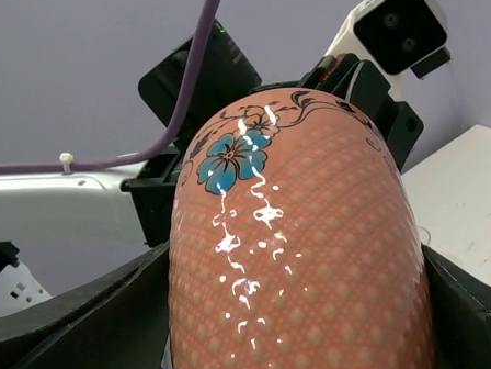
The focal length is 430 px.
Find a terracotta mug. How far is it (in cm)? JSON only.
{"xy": [304, 346], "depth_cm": 8.3}
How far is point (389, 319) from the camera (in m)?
0.090
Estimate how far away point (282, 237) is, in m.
0.096
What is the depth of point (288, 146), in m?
0.113
